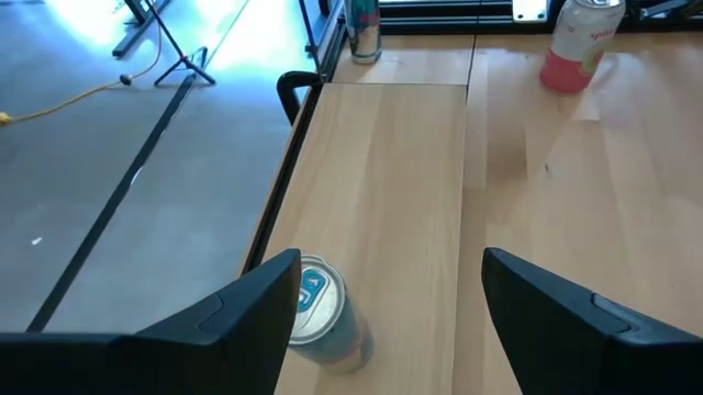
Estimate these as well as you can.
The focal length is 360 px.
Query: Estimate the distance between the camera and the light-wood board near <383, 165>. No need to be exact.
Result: ~0.4 meters.
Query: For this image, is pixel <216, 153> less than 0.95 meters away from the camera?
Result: No.
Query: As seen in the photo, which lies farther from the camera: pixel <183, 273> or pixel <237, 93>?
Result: Pixel <237, 93>.
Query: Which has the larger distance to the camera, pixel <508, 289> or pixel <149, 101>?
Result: Pixel <149, 101>.
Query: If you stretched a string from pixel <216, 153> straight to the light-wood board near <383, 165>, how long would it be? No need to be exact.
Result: ~1.5 meters.
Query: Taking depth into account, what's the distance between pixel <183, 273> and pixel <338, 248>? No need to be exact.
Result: ~1.2 meters.
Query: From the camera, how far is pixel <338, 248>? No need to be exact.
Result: ~0.4 meters.
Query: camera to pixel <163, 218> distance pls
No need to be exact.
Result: ~1.5 meters.
